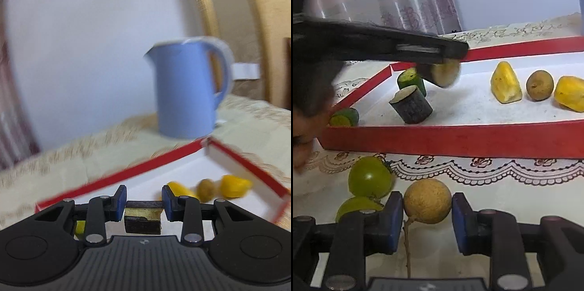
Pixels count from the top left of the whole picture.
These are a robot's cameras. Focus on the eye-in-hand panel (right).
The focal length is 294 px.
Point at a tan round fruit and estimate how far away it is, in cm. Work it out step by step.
Pixel: (428, 201)
Edge pixels: (427, 178), (427, 224)
Size in pixels = 224 - 178 = 46 px
Actual size ≈ 2.1 cm
Depth = focal length · actual size / size in pixels = 294 · 2.1 / 46 = 13.4 cm
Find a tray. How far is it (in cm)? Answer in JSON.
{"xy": [475, 139], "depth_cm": 22.8}
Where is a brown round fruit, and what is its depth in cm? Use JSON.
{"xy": [540, 84], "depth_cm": 27.2}
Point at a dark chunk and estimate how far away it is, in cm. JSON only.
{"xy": [411, 104], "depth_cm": 31.3}
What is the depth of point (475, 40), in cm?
57.8
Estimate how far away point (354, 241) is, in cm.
7.4
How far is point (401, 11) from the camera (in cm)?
131.5
